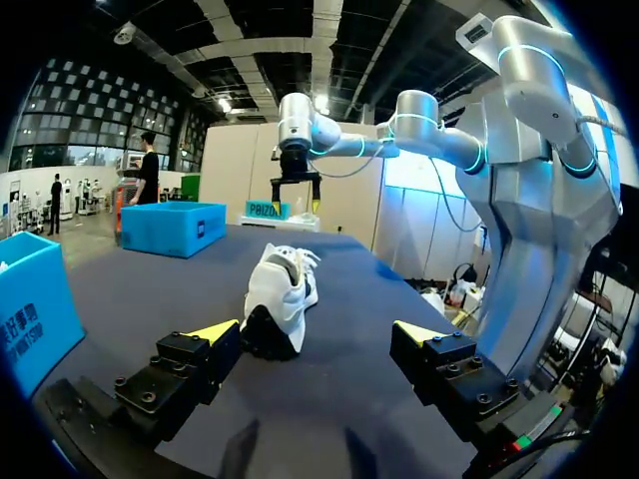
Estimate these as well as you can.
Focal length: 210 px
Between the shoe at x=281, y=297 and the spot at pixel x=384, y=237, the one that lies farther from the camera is the spot at pixel x=384, y=237.
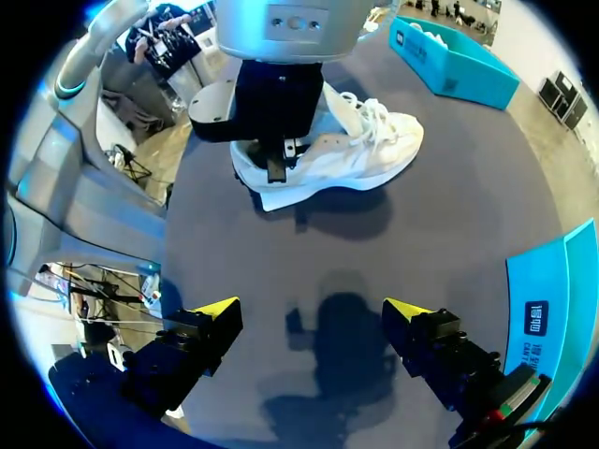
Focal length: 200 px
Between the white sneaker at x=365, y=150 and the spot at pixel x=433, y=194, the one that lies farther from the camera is the spot at pixel x=433, y=194.
